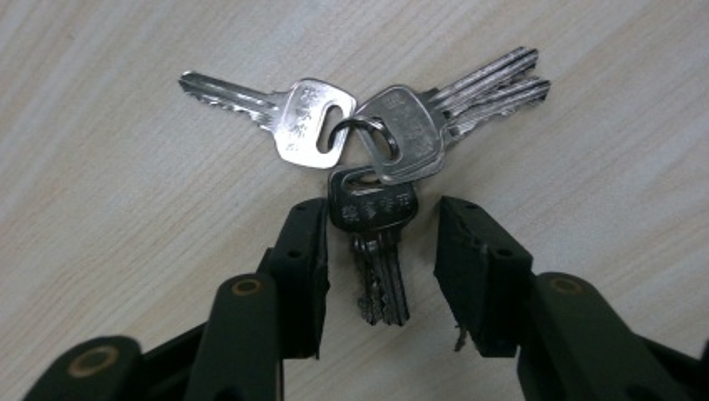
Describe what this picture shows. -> A bunch of metal keys joined by a small ring lies on a light wood-grain surface, with two black gripper fingers reaching in from the bottom.
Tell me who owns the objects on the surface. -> Can't tell from the photo.
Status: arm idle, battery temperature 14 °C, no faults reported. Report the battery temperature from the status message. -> 14 °C
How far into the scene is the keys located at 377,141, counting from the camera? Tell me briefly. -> 10.7 cm from the camera.
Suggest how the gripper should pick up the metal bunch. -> Grip one key's wide head firmly.
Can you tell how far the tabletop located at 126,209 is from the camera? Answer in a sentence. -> The tabletop located at 126,209 sits about 12.0 cm away.
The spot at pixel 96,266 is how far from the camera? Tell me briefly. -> 12.5 cm from the camera.
